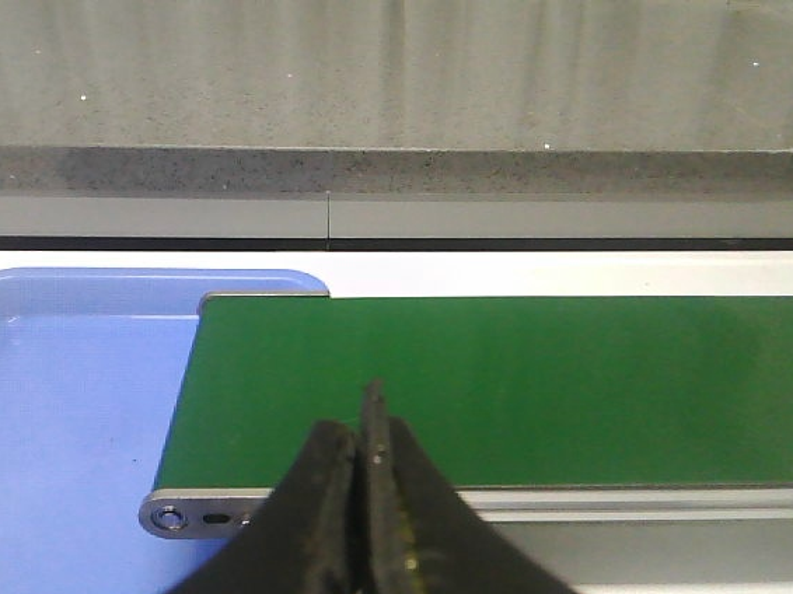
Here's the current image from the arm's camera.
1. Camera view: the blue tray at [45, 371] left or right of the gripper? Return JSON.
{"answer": "left"}
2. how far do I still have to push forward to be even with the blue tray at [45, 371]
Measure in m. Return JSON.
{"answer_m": 0.318}
